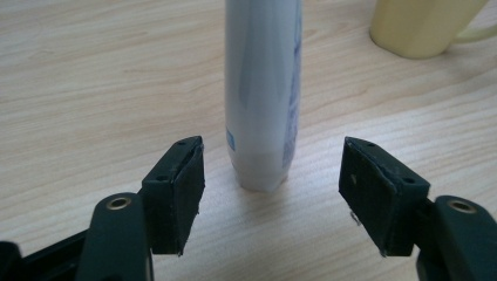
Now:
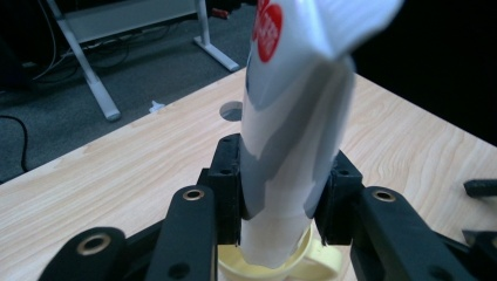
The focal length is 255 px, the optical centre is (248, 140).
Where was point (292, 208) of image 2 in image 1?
moved
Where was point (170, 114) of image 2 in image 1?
out of view
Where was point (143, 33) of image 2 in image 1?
out of view
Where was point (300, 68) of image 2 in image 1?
moved
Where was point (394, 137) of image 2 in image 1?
out of view
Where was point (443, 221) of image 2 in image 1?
out of view
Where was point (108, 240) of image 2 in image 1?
on the gripper
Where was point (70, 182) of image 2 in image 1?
out of view
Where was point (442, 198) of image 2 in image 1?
out of view
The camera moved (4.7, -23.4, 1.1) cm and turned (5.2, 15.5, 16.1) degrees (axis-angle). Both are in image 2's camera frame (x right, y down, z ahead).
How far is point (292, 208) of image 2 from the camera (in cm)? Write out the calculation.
In image 1: it moved, so can't triangulate
Estimated depth ≈ 8.1 cm
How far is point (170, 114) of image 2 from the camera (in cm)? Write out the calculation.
In image 1: out of view, so can't triangulate
Estimated depth ≈ 41.7 cm
